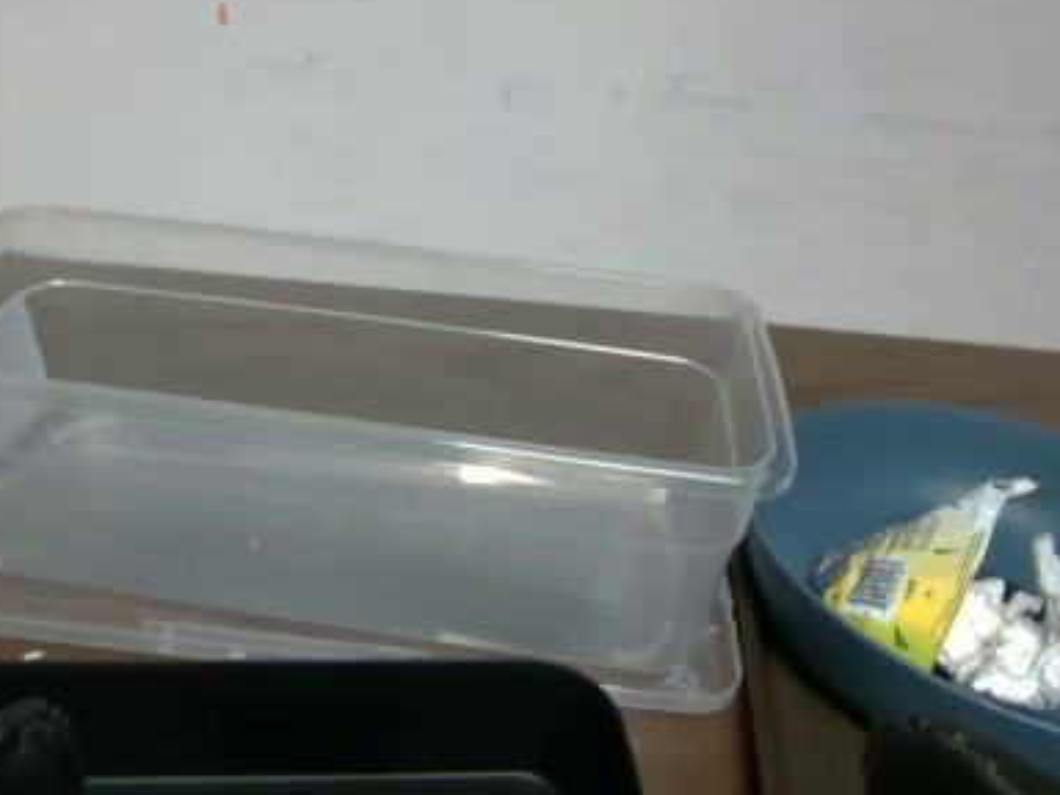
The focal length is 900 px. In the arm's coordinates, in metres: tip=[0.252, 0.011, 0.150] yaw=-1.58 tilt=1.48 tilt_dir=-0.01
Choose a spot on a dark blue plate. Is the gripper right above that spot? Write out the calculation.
Dark blue plate: at (892, 456)
Going straight down, the gripper lands: below the image
Gap right in the image ≈ 0.208 m
Gap up in the image ≈ 0.292 m
Image right, in the arm's axes = (cos(yaw), sin(yaw)) = (cos(-1.58), sin(-1.58)) = (-0.009, -1.000)
Image up, in the arm's axes = (-sin(yaw), cos(yaw)) = (1.000, -0.009)
Move = gap right · image right + gap up · image up = 0.208 · (-0.009, -1.000) + 0.292 · (1.000, -0.009) = (0.290, -0.211) m
New position = tip + move = (0.252, 0.011) + (0.290, -0.211) = (0.542, -0.200) m
Distance to move = √(0.290² + (-0.211)²) = 0.359 m
Lined up (within 0.02 m)? 0.359 ≥ 0.02, so no
